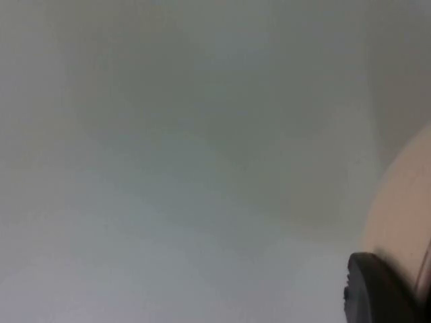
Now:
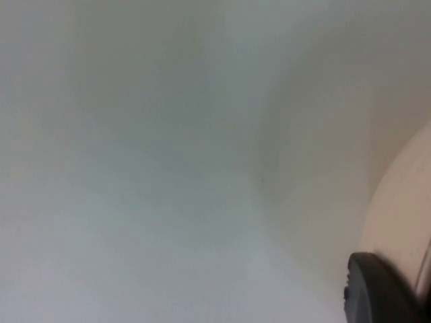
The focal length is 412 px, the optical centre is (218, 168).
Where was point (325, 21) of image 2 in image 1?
[121, 103]
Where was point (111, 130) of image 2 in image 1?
out of view
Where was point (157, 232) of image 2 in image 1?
[28, 278]
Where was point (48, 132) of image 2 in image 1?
out of view
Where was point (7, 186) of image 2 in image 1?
out of view
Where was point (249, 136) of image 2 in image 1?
[83, 195]
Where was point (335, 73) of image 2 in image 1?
[137, 139]
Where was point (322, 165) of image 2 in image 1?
[143, 207]
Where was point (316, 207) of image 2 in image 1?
[146, 240]
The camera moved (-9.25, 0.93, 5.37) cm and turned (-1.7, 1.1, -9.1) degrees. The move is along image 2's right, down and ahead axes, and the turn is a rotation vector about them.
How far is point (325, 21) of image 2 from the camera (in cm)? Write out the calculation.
Same point in image 1: (121, 103)
Lens distortion: small
Without the rotation = (121, 103) rotated by (1.7, -1.1, 9.1) degrees = (125, 75)
Disparity in x = 125 − 325 = -200 px
Pixels from centre = 125 − 218 = -93 px
Depth = (focal length × move right − pixels from centre × move ahead) ÷ disparity = (412 × (-9.25) − (-93) × 5.37) ÷ (-200) = (-3811 − (-499.41)) ÷ (-200) = -3311.59 ÷ (-200) = 16.6 cm
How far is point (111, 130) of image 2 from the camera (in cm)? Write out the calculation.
Same point in image 1: out of view, so can't triangulate
Depth ≈ 17.3 cm
